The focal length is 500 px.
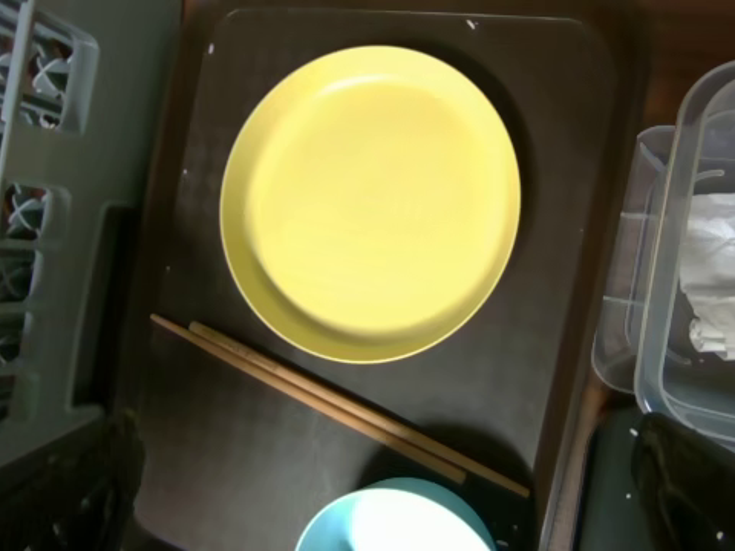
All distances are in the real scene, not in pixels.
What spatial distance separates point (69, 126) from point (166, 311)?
13.5cm

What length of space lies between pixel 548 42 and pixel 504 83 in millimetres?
32

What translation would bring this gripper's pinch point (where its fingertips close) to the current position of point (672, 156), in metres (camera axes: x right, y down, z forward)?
(0.104, -0.076, 0.074)

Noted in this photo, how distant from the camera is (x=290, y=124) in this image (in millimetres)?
324

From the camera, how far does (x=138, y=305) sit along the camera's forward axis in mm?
368

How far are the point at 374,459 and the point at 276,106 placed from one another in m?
0.23

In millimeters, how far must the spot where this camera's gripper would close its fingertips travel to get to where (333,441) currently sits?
233

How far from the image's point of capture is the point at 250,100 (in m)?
0.34

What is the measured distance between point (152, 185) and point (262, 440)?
19.8 centimetres

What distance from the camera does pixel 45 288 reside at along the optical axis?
32.0 centimetres

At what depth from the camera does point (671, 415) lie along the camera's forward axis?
6.56 inches

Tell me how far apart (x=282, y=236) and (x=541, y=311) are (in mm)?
168

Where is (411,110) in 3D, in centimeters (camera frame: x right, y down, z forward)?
(2.7, -9.9, 29.9)

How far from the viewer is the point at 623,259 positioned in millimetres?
262

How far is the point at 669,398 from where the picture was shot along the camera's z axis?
0.589ft

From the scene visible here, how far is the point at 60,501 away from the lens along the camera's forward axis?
0.245ft

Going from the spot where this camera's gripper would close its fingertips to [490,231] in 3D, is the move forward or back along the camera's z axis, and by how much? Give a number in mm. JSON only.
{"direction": "forward", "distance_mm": 185}

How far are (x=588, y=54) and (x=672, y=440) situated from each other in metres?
0.25

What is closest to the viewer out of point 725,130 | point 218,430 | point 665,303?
point 665,303

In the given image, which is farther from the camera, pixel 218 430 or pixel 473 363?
pixel 218 430

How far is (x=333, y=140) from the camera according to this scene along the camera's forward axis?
0.32m

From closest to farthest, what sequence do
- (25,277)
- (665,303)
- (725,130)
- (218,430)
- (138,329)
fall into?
(665,303)
(725,130)
(25,277)
(218,430)
(138,329)

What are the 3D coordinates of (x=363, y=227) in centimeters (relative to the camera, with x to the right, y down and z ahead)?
(-0.2, -3.0, 30.9)

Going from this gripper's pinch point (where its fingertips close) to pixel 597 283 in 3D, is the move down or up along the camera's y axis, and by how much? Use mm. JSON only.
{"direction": "up", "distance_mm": 30}

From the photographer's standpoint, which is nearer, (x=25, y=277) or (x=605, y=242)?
(x=605, y=242)

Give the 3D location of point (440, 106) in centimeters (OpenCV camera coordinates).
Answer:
(4.3, -10.0, 29.1)
